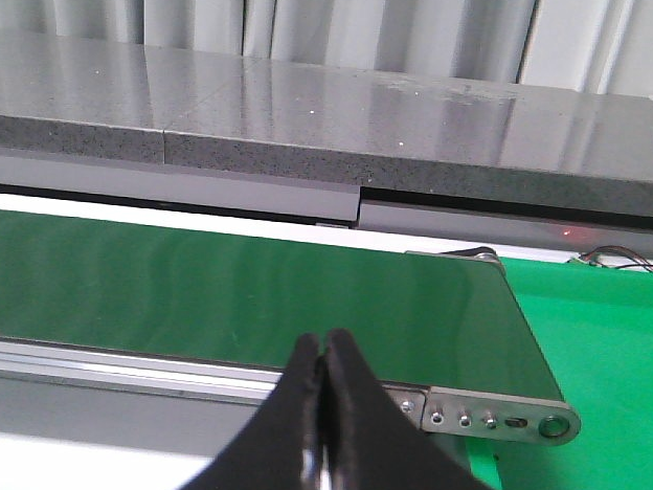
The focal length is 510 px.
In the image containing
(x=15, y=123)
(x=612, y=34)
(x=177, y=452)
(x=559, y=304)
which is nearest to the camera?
(x=177, y=452)

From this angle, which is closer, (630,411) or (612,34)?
(630,411)

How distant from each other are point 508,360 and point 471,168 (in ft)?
0.972

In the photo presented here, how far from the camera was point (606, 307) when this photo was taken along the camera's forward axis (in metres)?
0.496

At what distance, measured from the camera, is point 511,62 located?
3.498ft

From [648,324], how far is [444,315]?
0.837ft

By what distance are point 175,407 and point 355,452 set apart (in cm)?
27.7

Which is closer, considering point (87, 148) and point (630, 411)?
point (630, 411)

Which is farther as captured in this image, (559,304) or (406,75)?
(406,75)

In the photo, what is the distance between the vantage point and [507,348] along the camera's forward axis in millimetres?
318

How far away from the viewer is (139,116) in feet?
1.946

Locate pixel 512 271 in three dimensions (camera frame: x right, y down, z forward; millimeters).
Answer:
(177, 25, 498)

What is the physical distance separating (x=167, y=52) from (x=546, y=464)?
96.2 centimetres

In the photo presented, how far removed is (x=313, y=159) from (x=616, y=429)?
1.198 feet

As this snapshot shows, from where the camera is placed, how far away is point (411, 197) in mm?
597

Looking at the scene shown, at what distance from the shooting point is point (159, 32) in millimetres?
1098

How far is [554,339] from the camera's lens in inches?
17.47

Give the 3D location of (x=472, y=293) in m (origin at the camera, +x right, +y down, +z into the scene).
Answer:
(0.104, 0.034, 0.369)

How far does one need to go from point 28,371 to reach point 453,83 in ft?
2.994

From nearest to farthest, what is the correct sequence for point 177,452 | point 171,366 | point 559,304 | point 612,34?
point 171,366 < point 177,452 < point 559,304 < point 612,34

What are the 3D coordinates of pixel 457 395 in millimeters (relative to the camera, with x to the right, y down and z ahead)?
(69, 79, 277)

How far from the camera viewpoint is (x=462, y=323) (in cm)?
33.7

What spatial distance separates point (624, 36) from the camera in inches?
40.26
